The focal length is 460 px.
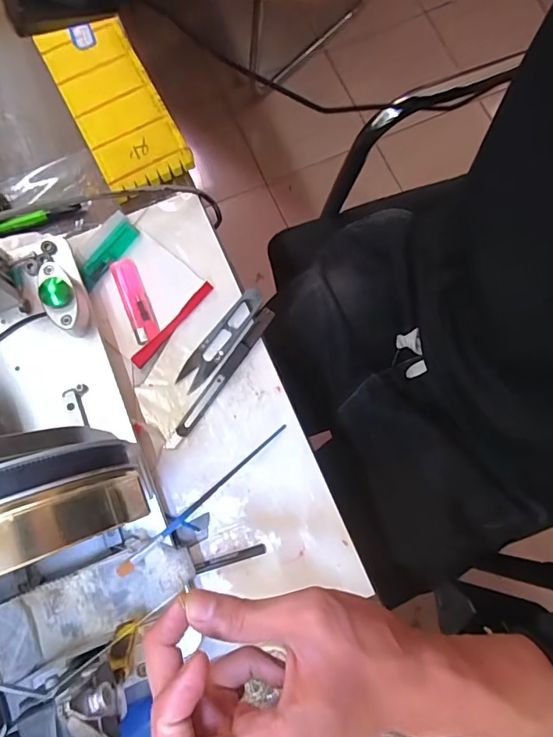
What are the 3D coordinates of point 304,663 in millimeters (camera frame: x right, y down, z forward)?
(12, 125, 198)

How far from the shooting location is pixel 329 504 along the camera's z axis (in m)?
0.378

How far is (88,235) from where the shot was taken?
1.361 feet

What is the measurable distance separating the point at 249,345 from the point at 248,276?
74.4 centimetres

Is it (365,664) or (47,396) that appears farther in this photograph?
(47,396)

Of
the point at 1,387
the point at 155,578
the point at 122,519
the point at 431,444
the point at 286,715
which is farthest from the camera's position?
the point at 431,444

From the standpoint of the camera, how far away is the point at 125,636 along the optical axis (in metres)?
0.296

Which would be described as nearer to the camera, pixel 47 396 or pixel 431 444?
pixel 47 396

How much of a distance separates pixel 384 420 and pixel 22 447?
369mm

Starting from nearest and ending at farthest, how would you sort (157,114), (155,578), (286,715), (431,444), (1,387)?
(286,715), (155,578), (1,387), (157,114), (431,444)

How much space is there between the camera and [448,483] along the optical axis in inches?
18.96

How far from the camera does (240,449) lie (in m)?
0.383

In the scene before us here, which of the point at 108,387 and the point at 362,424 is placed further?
the point at 362,424

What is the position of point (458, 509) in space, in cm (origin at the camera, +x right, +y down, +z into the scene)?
(18.3, 14.2, 47.6)

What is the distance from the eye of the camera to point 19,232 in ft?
1.347

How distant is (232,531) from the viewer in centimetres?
37.1

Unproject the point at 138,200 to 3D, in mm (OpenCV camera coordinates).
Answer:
(-127, -154, 418)

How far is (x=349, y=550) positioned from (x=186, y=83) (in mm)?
1231

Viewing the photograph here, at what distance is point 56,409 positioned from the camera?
1.182ft

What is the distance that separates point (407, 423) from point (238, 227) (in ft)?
2.555

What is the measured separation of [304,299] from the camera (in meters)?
0.511

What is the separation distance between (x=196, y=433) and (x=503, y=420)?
25.3 cm

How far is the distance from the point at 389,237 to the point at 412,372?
0.498ft
